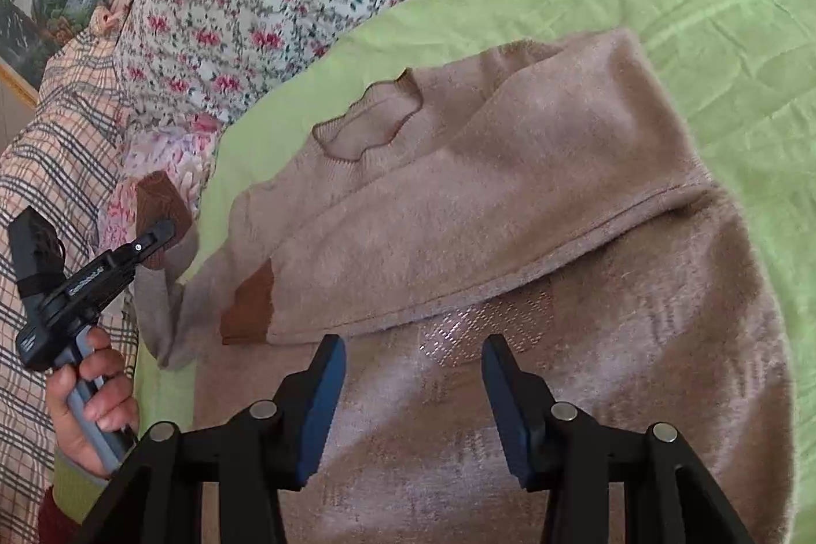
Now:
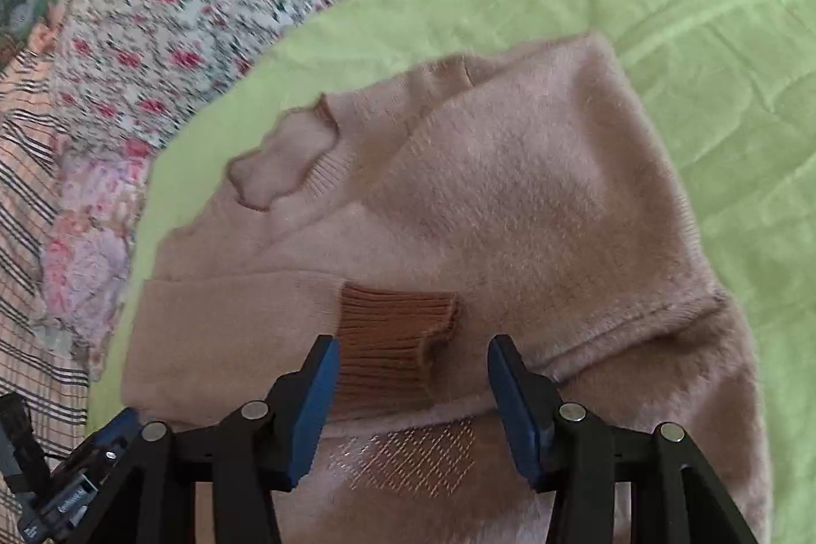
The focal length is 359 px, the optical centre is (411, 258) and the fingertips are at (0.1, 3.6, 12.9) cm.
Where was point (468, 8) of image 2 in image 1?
[524, 7]
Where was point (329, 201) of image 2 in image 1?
[416, 149]
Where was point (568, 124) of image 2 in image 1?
[607, 86]
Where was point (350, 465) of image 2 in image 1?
[442, 342]
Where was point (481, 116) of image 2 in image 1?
[545, 80]
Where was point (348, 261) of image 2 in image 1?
[439, 188]
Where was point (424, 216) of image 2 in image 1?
[502, 152]
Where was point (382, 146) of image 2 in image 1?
[460, 111]
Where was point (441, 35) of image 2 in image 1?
[504, 26]
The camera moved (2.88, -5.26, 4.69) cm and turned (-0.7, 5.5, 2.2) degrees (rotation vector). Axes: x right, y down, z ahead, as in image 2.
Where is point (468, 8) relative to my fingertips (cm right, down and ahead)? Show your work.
In image 1: (524, 7)
Lens distortion: too large to triangulate
Estimated depth ~ 21.8 cm
Right of the camera ~ 4.2 cm
Down from the camera ~ -18.6 cm
From the fingertips = (right, down, depth) - fingertips = (4.2, -18.6, 21.8) - (0.1, 3.6, 12.9) = (4.1, -22.2, 8.9) cm
If I closed now, would that point be between the fingertips? no
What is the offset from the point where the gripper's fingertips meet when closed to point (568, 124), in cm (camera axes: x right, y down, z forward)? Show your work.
In image 1: (607, 86)
Lens distortion: too large to triangulate
Estimated depth ~ 14.1 cm
Right of the camera ~ 7.0 cm
Down from the camera ~ -6.0 cm
From the fingertips = (right, down, depth) - fingertips = (7.0, -6.0, 14.1) - (0.1, 3.6, 12.9) = (6.9, -9.6, 1.2) cm
If I closed now, would that point be between the fingertips? no
